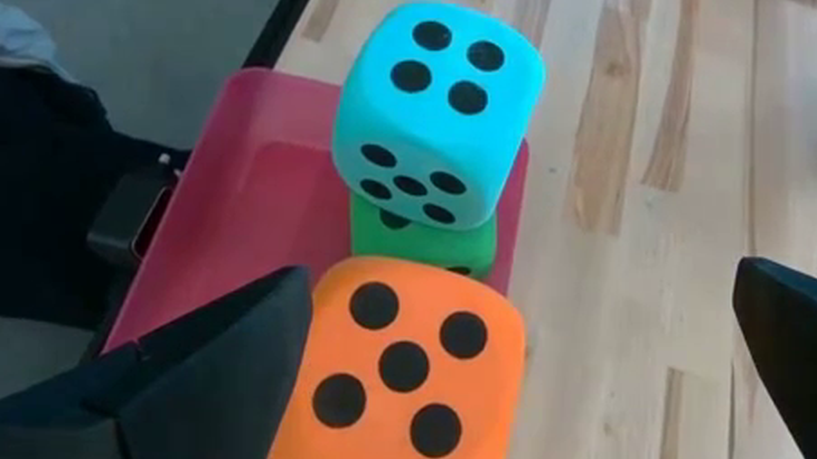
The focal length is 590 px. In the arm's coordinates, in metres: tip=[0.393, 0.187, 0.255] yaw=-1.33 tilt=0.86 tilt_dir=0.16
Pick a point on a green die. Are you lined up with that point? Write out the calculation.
Green die: pixel (422, 241)
Spot straight below the gripper: (483, 395)
Offset right in the picture ≈ -0.024 m
Offset up in the picture ≈ 0.090 m
Picture right, in the arm's axes = (cos(yaw), sin(yaw)) = (cos(-1.33), sin(-1.33)) = (0.238, -0.971)
Picture up, in the arm's axes = (-sin(yaw), cos(yaw)) = (0.971, 0.238)
Move = offset right · picture right + offset up · picture up = -0.024 · (0.238, -0.971) + 0.090 · (0.971, 0.238) = (0.082, 0.045) m
New position = tip + move = (0.393, 0.187) + (0.082, 0.045) = (0.475, 0.232) m
Length of the move = √(0.082² + 0.045²) = 0.094 m
Lined up (within 0.02 m)? 0.094 ≥ 0.02, so no
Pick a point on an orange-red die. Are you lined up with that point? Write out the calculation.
Orange-red die: pixel (313, 400)
Spot straight below the gripper: (483, 395)
Offset right in the picture ≈ -0.054 m
Offset up in the picture ≈ -0.003 m
Picture right, in the arm's axes = (cos(yaw), sin(yaw)) = (cos(-1.33), sin(-1.33)) = (0.238, -0.971)
Picture up, in the arm's axes = (-sin(yaw), cos(yaw)) = (0.971, 0.238)
Move = offset right · picture right + offset up · picture up = -0.054 · (0.238, -0.971) + (-0.003) · (0.971, 0.238) = (-0.016, 0.052) m
New position = tip + move = (0.393, 0.187) + (-0.016, 0.052) = (0.377, 0.239) m
Length of the move = √((-0.016)² + 0.052²) = 0.054 m
Lined up (within 0.02 m)? 0.054 ≥ 0.02, so no
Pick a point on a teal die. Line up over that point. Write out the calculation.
Teal die: pixel (434, 111)
Spot straight below the gripper: (483, 395)
Offset right in the picture ≈ -0.021 m
Offset up in the picture ≈ 0.112 m
Picture right, in the arm's axes = (cos(yaw), sin(yaw)) = (cos(-1.33), sin(-1.33)) = (0.238, -0.971)
Picture up, in the arm's axes = (-sin(yaw), cos(yaw)) = (0.971, 0.238)
Move = offset right · picture right + offset up · picture up = -0.021 · (0.238, -0.971) + 0.112 · (0.971, 0.238) = (0.104, 0.047) m
New position = tip + move = (0.393, 0.187) + (0.104, 0.047) = (0.497, 0.234) m
Length of the move = √(0.104² + 0.047²) = 0.114 m
Lined up already (within 0.02 m)? 0.114 ≥ 0.02, so no
